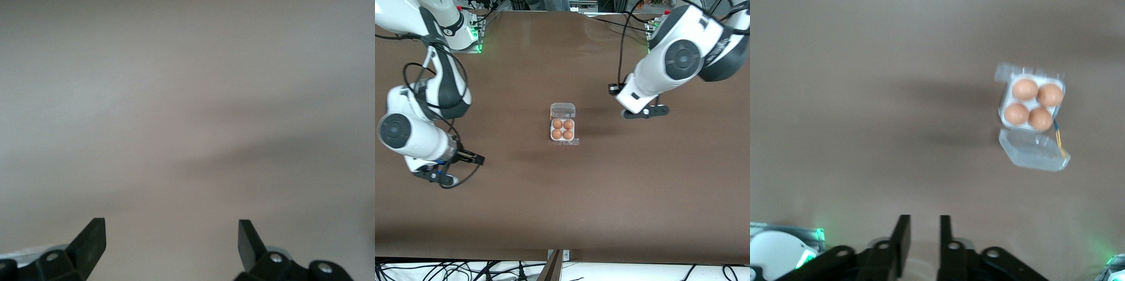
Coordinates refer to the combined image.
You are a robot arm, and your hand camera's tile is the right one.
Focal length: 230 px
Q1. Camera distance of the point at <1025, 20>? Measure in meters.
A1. 0.391 meters

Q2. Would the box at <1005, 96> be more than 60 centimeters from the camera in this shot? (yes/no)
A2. No

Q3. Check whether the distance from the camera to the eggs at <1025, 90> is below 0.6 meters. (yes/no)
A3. Yes

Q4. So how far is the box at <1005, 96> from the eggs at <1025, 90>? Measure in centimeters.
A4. 5.2 centimeters

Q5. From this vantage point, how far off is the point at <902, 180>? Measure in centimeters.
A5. 53.0 centimeters

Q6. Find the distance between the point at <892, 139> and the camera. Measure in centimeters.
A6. 48.1 centimeters

